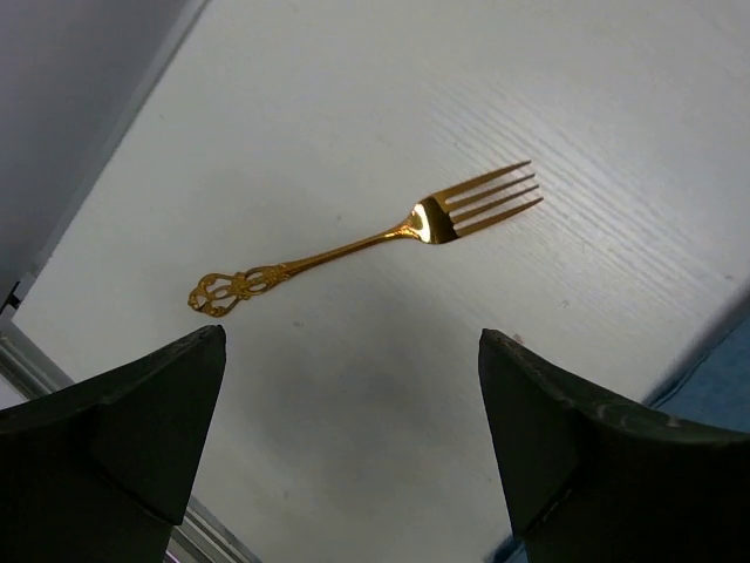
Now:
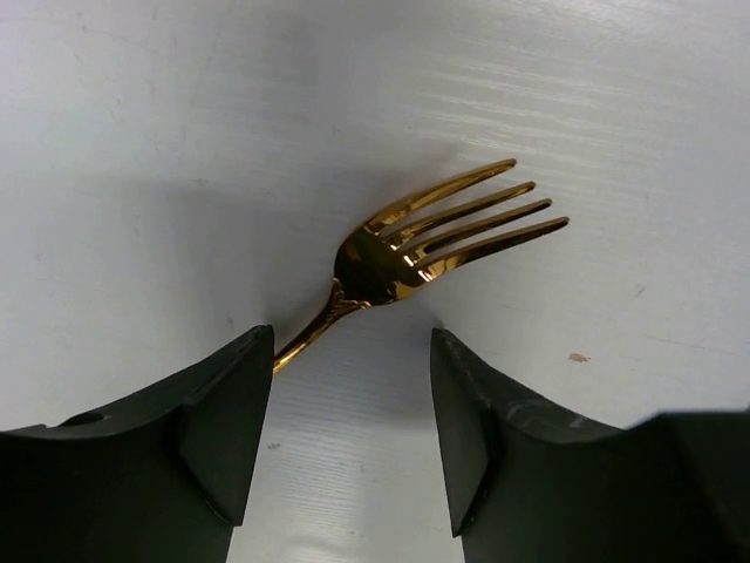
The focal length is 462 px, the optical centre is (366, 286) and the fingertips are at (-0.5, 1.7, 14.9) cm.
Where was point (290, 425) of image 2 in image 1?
[317, 310]
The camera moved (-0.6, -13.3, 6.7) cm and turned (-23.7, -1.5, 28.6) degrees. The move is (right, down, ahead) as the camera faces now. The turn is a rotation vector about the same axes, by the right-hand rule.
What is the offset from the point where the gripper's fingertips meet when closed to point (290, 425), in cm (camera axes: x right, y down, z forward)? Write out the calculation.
In image 1: (317, 310)
Lens distortion: small
With the camera's turn undone = (317, 310) rotated by (23.7, 1.5, -28.6) degrees = (296, 139)
Shift in y = 139 - 425 = -286 px
Pixels from centre = 139 - 286 = -147 px
Depth = (focal length · move down - pixels from centre · move ahead) / shift = (462 · (-13.3) - (-147) · 6.7) / (-286) = (-6144.6 - (-984.9)) / (-286) = -5159.7 / (-286) = 18.0 cm
Right of the camera = (x - centre x) · depth / focal length = (290 - 366) · 18.0 / 462 = -3.0 cm
Down from the camera = (y - centre y) · depth / focal length = (425 - 286) · 18.0 / 462 = 5.4 cm
From the fingertips = (right, down, depth) - fingertips = (-3.0, 5.4, 18.0) - (-0.5, 1.7, 14.9) = (-2.5, 3.7, 3.1) cm
Would the fingertips close on that exact spot? no
